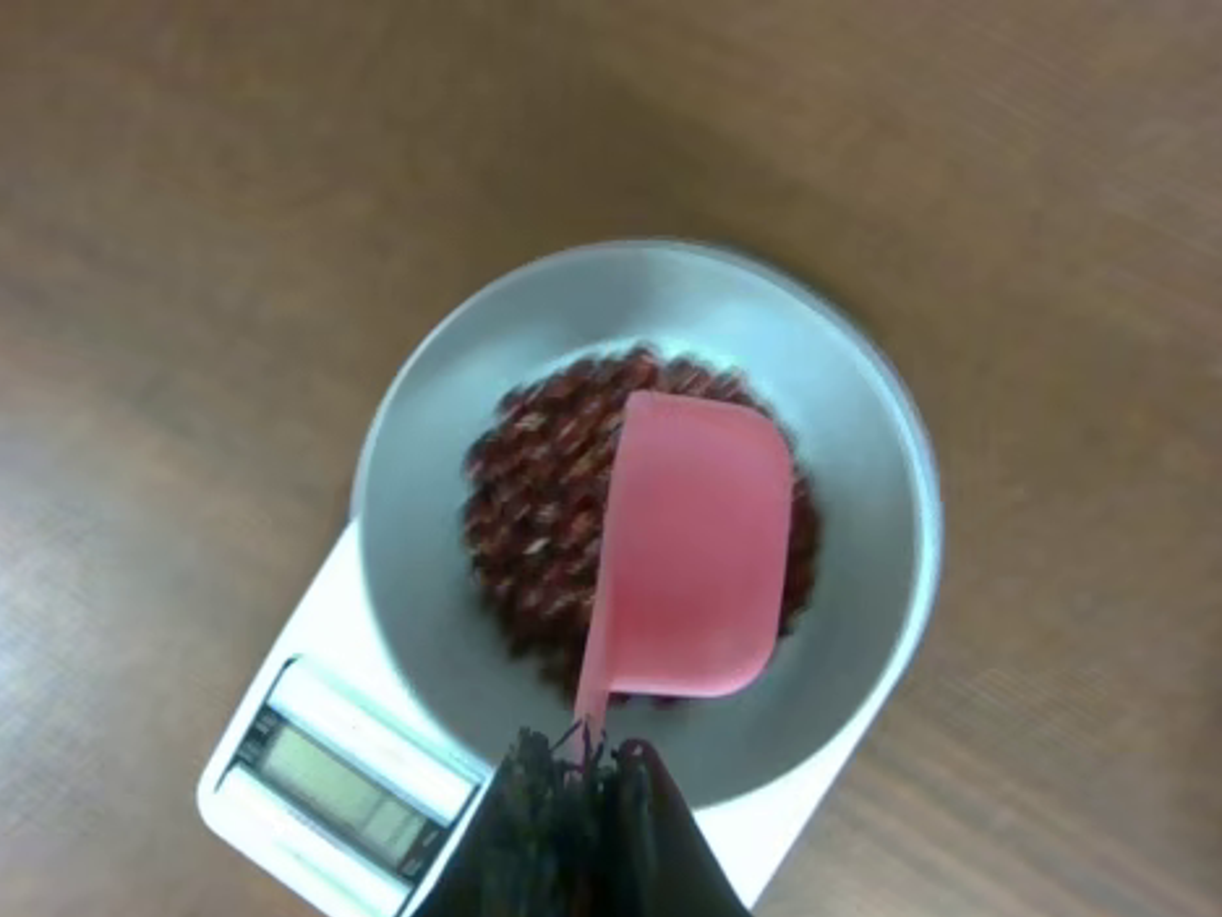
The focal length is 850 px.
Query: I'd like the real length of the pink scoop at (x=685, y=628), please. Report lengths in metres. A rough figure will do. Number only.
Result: 0.04
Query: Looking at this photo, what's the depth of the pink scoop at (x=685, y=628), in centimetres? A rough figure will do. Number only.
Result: 11
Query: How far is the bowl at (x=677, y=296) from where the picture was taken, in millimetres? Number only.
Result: 199
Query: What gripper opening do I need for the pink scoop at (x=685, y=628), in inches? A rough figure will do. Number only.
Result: 1
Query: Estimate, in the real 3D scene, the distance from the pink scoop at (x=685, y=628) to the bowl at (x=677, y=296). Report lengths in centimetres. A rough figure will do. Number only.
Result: 11
